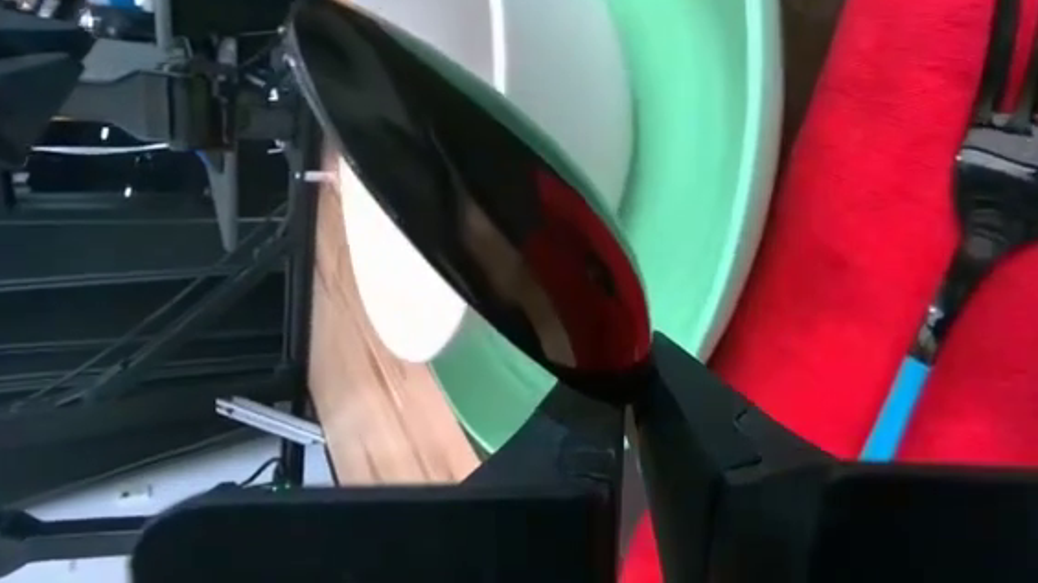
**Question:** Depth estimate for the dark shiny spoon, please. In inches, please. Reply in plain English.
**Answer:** Maybe 2.9 inches.

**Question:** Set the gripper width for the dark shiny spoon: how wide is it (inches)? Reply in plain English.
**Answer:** Somewhere near 0.9 inches.

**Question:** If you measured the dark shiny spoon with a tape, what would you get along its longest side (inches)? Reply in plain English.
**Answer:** Best guess, 2.7 inches.

